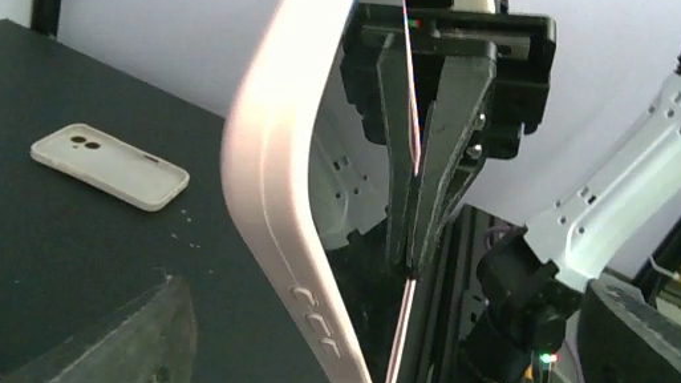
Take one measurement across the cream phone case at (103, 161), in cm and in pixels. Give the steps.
Real size: about 15.8 cm
Endpoints: (48, 136), (176, 195)
Size in pixels = sqrt((176 - 48)^2 + (195 - 136)^2) = 141 px
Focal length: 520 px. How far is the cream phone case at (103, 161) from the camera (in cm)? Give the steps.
Depth = focal length * real size / size in pixels = 520 * 15.8 / 141 = 58.3 cm
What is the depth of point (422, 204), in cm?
17.8
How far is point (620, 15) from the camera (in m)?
0.670
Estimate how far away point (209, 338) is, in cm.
43.5
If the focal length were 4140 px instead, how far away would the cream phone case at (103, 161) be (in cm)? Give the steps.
Depth = focal length * real size / size in pixels = 4140 * 15.8 / 141 = 463.9 cm
